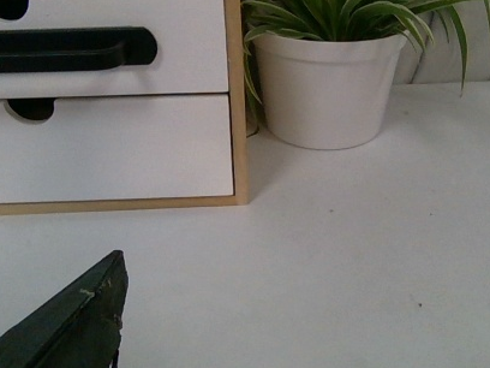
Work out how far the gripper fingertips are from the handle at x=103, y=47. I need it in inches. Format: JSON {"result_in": 11.8}
